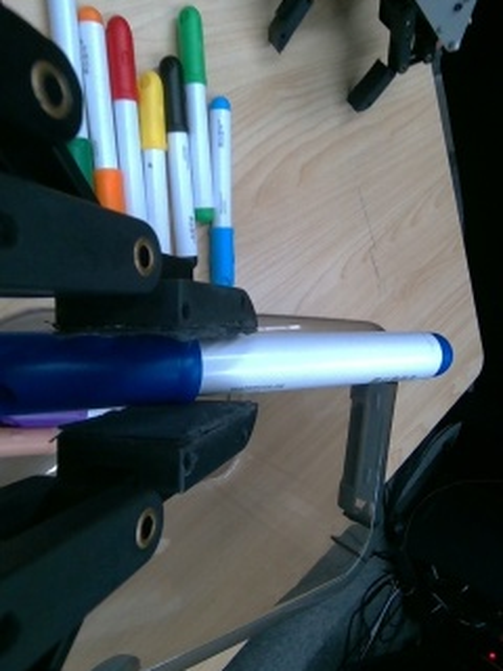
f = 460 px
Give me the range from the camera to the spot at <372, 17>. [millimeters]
400
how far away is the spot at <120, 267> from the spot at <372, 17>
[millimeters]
453
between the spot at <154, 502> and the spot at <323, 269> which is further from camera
spot at <323, 269>
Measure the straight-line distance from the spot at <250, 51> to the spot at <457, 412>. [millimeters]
1532
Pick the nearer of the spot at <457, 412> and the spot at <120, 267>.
spot at <120, 267>
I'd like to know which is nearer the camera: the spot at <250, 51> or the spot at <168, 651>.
spot at <168, 651>
